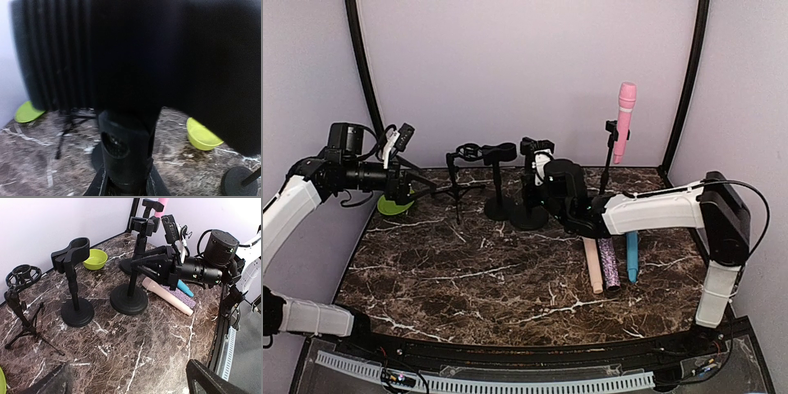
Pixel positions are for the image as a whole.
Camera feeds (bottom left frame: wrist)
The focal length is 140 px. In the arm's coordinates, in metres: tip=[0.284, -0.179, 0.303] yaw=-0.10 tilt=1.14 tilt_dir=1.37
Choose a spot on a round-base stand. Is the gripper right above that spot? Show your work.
Round-base stand: at (128, 300)
Where the gripper would land: (107, 389)
Offset right in the image ≈ 0.036 m
Offset up in the image ≈ 0.220 m
Image right, in the arm's axes = (cos(yaw), sin(yaw)) = (cos(-0.10), sin(-0.10)) = (0.995, -0.100)
Image up, in the arm's axes = (-sin(yaw), cos(yaw)) = (0.100, 0.995)
Move = offset right * image right + offset up * image up = 0.036 * (0.995, -0.100) + 0.220 * (0.100, 0.995) = (0.058, 0.215) m
Target = tip + move = (0.284, -0.179) + (0.058, 0.215) = (0.342, 0.036) m
Length of the move = sqrt(0.058^2 + 0.215^2) = 0.223 m
Lined up (within 0.02 m)? 0.223 >= 0.02, so no
